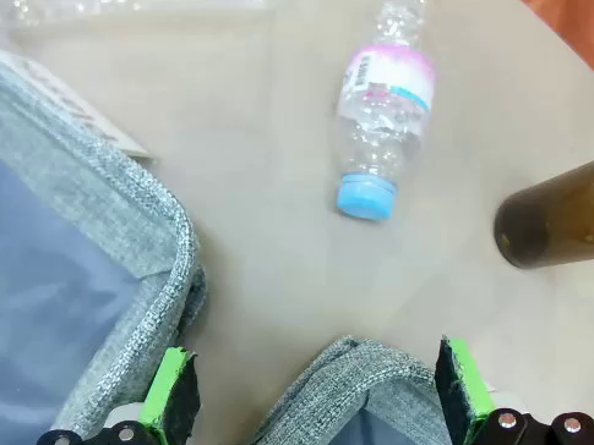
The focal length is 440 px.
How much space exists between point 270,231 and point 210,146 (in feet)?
0.214

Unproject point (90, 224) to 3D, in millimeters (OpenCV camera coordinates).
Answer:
(-121, 0, 241)

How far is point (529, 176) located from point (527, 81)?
0.082 metres

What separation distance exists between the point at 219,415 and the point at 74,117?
0.181m

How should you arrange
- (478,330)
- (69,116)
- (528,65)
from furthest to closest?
1. (528,65)
2. (478,330)
3. (69,116)

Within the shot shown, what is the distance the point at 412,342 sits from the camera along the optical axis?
26.5 centimetres

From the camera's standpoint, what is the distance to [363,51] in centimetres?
24.9

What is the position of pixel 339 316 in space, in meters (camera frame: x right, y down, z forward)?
(0.026, 0.056, 0.262)

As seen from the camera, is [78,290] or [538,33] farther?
[538,33]

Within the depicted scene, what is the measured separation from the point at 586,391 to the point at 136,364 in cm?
32.0

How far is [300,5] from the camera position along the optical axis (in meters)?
0.294

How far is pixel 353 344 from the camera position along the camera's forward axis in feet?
0.832

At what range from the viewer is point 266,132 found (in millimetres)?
275

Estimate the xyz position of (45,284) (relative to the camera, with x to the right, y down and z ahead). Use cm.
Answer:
(-15.0, 3.6, 23.5)

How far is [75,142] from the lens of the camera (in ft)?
0.580

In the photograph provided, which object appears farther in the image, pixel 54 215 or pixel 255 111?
pixel 255 111

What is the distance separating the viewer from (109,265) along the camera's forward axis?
0.793ft

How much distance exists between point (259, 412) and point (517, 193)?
21.8cm

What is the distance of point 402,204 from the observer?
27.9cm

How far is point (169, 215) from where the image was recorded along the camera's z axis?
0.550 ft

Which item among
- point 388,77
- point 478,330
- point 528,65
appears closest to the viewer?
point 388,77

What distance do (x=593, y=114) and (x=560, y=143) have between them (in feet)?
0.193

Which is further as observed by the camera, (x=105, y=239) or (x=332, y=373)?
(x=105, y=239)
